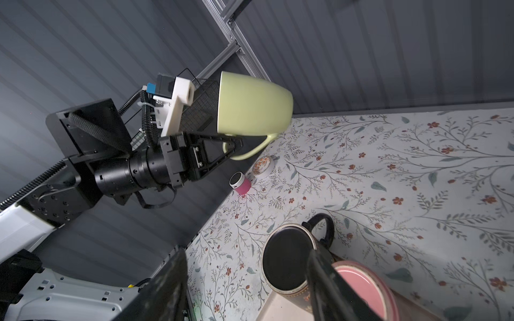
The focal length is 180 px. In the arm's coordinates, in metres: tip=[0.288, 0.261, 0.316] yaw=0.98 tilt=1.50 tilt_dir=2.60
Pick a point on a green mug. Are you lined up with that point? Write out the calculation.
Green mug: pixel (254, 107)
Where the gripper would land if lowered straight down: below the image
Error right in the image ≈ 0.021 m
Error up in the image ≈ 0.179 m
Image right, in the arm's axes = (cos(yaw), sin(yaw)) = (cos(0.98), sin(0.98)) = (0.557, 0.830)
Image up, in the arm's axes = (-sin(yaw), cos(yaw)) = (-0.830, 0.557)
Move = error right · image right + error up · image up = 0.021 · (0.557, 0.830) + 0.179 · (-0.830, 0.557) = (-0.137, 0.117) m
Goal = tip + move = (0.288, 0.261) + (-0.137, 0.117) = (0.151, 0.378) m
Distance to move = √((-0.137)² + 0.117²) = 0.180 m
Lined up (within 0.02 m)? 0.180 ≥ 0.02, so no
